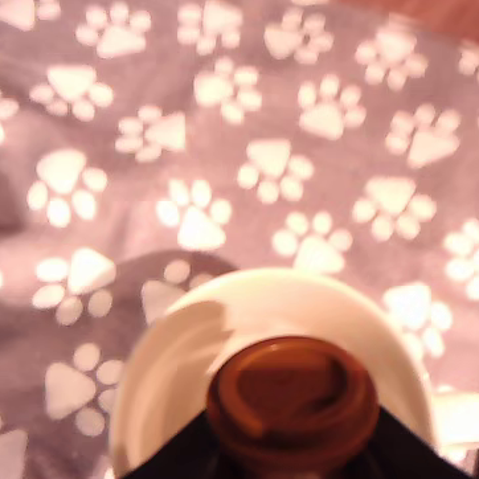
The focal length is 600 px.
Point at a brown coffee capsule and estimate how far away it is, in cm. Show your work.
Pixel: (293, 405)
Edge pixels: (236, 460), (375, 391)
Apparent span = sqrt((375 - 236)**2 + (460 - 391)**2) = 155 px
True span ~ 2.7 cm
Distance from the camera = focal length * true span / apparent span = 600 * 2.7 / 155 = 10.5 cm
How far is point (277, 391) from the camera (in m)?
0.105
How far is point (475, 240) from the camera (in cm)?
26.1
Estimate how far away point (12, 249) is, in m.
0.235
